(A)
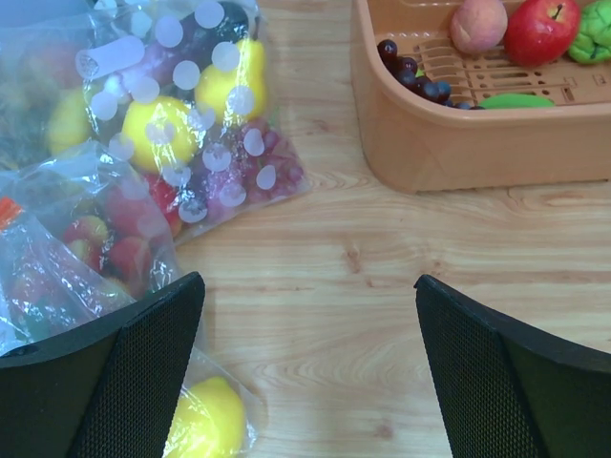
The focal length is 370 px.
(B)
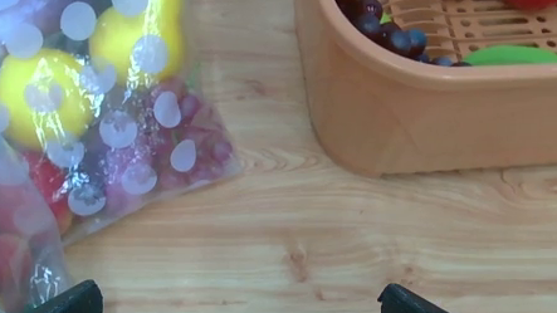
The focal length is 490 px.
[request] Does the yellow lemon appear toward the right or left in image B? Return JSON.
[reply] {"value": "left"}
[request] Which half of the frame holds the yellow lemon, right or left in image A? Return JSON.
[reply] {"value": "left"}
